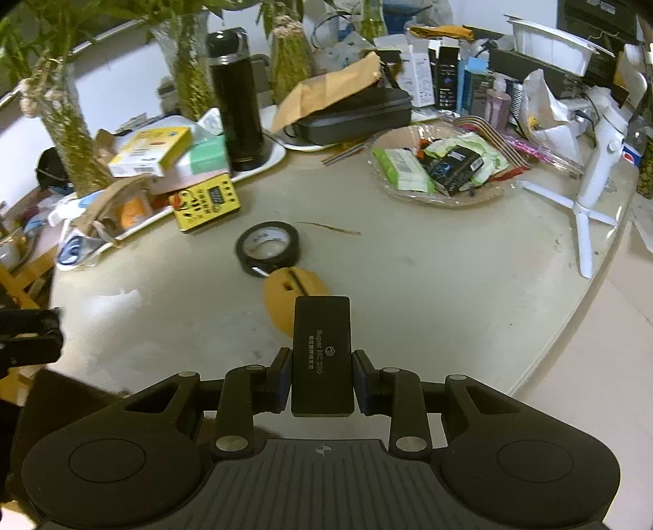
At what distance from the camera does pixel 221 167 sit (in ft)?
1.401

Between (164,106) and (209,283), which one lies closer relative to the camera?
(209,283)

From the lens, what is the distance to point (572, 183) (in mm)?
383

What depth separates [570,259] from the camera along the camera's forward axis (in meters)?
0.300

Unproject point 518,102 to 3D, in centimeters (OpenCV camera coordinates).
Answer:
(39.4, -36.6, 44.2)

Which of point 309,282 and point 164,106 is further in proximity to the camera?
point 164,106

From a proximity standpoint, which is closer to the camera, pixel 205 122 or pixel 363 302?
pixel 363 302

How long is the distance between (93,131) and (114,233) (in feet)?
2.451

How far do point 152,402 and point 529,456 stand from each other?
3.62 inches

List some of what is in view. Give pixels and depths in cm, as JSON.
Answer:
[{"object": "yellow rubber pouch", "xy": [282, 300], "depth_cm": 25.0}, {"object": "black tape roll", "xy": [267, 247], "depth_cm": 33.6}]

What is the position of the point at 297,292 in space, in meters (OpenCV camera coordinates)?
(-0.021, 0.007, 0.250)

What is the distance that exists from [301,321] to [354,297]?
0.484 ft

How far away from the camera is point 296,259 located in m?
0.327

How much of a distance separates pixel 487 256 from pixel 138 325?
40.2 cm

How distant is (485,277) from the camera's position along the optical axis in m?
0.297

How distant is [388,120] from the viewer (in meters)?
0.458

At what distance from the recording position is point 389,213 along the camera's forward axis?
37.4cm

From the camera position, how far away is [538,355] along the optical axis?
234mm
